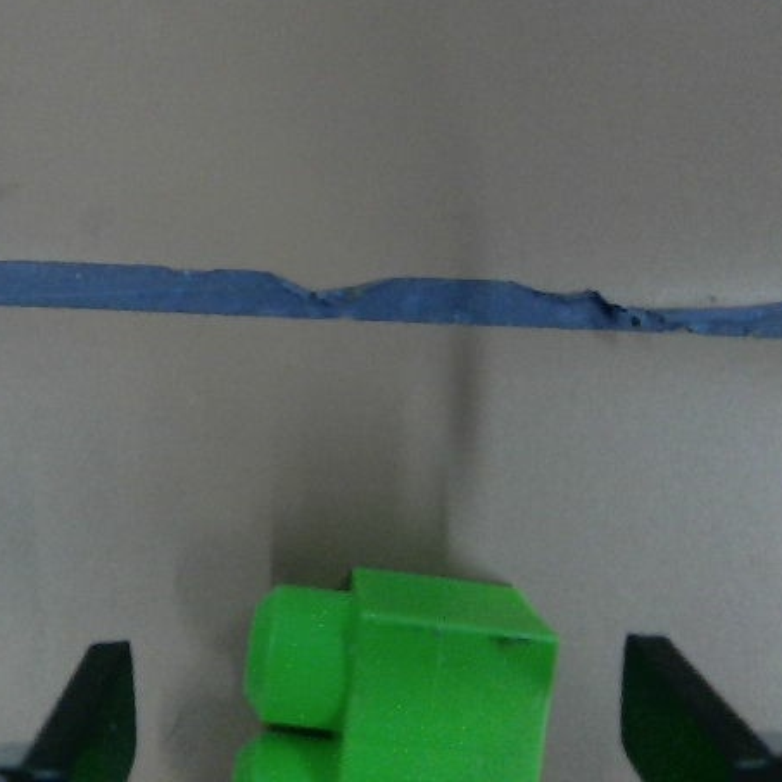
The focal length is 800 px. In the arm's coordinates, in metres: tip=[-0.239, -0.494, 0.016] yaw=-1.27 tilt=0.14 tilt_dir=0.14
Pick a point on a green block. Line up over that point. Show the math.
Green block: at (434, 662)
Where the gripper would land: (373, 656)
Error right in the picture ≈ 0.010 m
Error up in the picture ≈ 0.003 m
Picture right, in the arm's axes = (cos(yaw), sin(yaw)) = (cos(-1.27), sin(-1.27)) = (0.296, -0.955)
Picture up, in the arm's axes = (-sin(yaw), cos(yaw)) = (0.955, 0.296)
Move = error right × picture right + error up × picture up = 0.010 × (0.296, -0.955) + 0.003 × (0.955, 0.296) = (0.006, -0.009) m
Target = tip + move = (-0.239, -0.494) + (0.006, -0.009) = (-0.233, -0.503) m
Length of the move = √(0.006² + (-0.009)²) = 0.011 m
Lined up already (within 0.02 m)? 0.011 < 0.02, so yes
